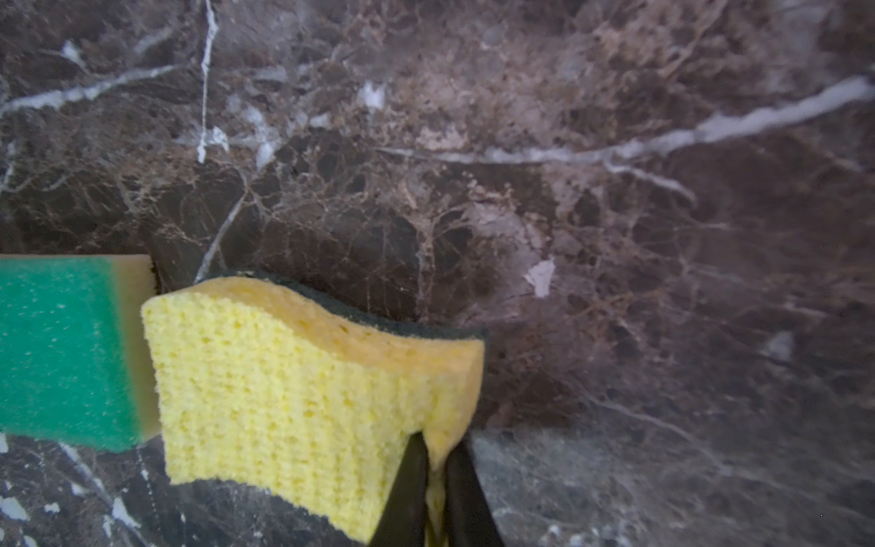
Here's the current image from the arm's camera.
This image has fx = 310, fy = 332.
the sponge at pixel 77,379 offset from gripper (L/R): left: 134 mm
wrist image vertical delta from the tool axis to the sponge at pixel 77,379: up: 4 mm
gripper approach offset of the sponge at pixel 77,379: 23 mm
